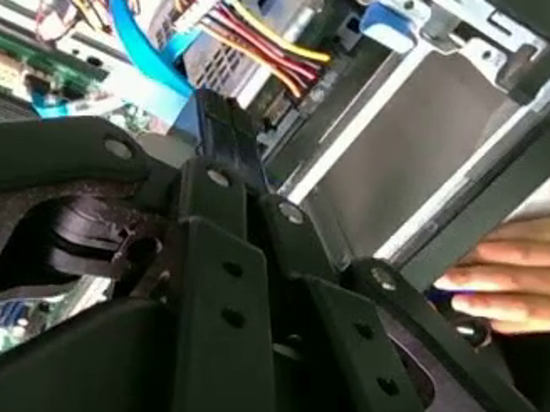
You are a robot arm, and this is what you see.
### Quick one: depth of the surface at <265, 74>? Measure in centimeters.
Around 22.3 centimeters.

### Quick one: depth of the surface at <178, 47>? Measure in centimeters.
Around 28.5 centimeters.

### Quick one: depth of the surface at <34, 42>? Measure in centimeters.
Around 33.4 centimeters.

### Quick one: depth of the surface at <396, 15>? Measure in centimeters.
Around 20.8 centimeters.

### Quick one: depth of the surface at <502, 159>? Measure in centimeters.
Around 24.2 centimeters.

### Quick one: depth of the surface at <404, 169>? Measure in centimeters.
Around 29.7 centimeters.

